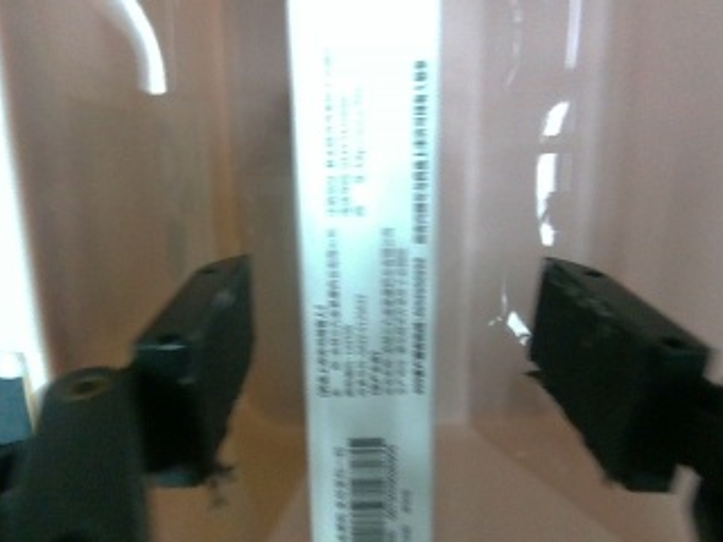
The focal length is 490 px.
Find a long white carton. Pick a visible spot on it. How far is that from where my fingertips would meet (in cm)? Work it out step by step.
Where the fingertips would meet: pixel (383, 308), depth ≈ 11.2 cm
Long white carton: pixel (364, 260), depth ≈ 9.8 cm
Forward = object depth - fingertip depth = 9.8 - 11.2 = -1.4 cm
Right of the fingertips ≈ -0.5 cm
Down from the fingertips ≈ -1.1 cm
Total distance = √(forward² + right² + down²) = √((-1.4)² + (-0.5)² + (-1.1)²) = 1.8 cm
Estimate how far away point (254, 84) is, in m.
0.173
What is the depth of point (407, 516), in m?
0.112
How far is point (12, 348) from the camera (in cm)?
7.0
